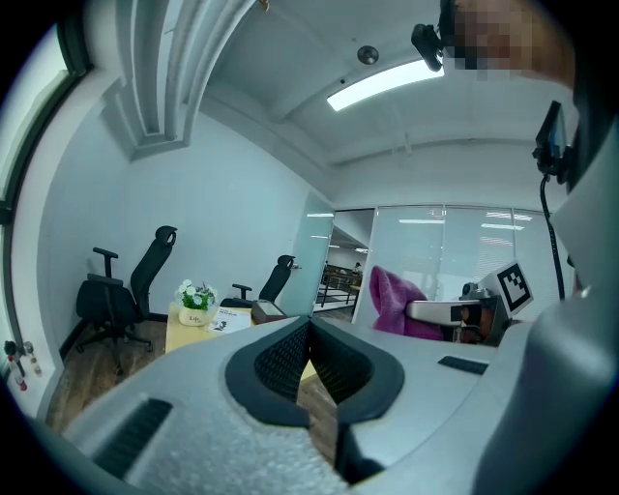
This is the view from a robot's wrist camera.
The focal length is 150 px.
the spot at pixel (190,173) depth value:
130 cm
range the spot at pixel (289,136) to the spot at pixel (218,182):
164 cm
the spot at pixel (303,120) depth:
222 cm
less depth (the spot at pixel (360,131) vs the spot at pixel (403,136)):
the spot at pixel (403,136)
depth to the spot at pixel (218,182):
154 cm
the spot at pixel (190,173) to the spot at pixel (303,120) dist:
216 cm
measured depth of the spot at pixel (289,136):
232 cm
